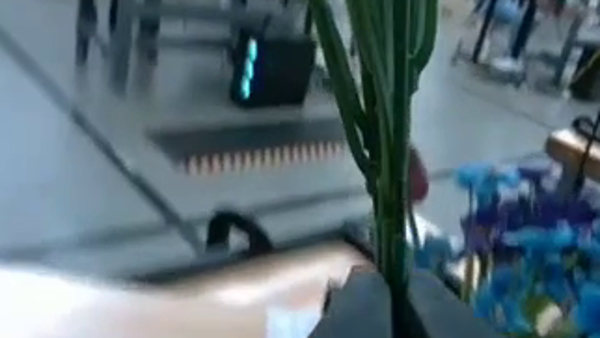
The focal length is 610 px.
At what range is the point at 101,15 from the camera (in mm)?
3999

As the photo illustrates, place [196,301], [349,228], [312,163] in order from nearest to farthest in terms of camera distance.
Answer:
1. [196,301]
2. [349,228]
3. [312,163]

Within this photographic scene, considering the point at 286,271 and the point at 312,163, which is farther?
the point at 312,163

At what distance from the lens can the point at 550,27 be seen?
564.8 centimetres

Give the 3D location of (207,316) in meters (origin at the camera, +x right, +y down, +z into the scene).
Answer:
(-0.067, 0.109, 0.447)

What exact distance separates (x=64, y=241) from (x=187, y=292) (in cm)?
172.3

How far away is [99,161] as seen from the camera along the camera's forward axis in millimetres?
2881

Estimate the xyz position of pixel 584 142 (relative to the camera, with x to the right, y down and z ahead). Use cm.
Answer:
(80.9, -7.5, 166.7)

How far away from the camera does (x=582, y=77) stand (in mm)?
5631

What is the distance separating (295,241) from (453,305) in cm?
74.3

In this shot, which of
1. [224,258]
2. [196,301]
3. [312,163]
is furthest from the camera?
[312,163]

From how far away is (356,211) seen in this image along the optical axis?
9.904 ft

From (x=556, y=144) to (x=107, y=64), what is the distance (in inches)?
122.53

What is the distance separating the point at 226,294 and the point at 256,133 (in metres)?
2.911

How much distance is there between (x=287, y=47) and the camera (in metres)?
3.902

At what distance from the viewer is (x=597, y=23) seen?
5468 mm

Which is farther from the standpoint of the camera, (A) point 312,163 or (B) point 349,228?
(A) point 312,163

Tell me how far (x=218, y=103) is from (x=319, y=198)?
46.62 inches

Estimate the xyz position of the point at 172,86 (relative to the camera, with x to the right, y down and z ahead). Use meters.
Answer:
(-0.814, -0.525, 3.987)

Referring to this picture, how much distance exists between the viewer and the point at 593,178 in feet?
5.186

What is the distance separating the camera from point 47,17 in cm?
467.1

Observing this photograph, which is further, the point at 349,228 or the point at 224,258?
the point at 349,228

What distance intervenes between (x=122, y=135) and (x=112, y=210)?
2.408 ft
